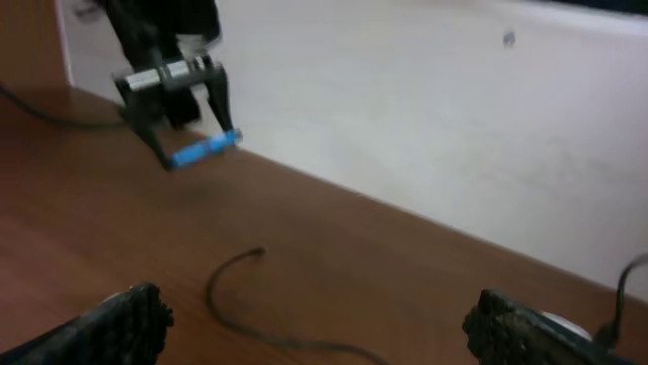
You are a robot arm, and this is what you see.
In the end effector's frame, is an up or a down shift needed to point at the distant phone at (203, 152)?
Down.
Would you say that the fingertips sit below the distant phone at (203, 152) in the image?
Yes.
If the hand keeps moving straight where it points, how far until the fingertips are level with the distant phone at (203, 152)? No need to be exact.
24 cm.
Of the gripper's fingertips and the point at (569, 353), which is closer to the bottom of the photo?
The point at (569, 353).
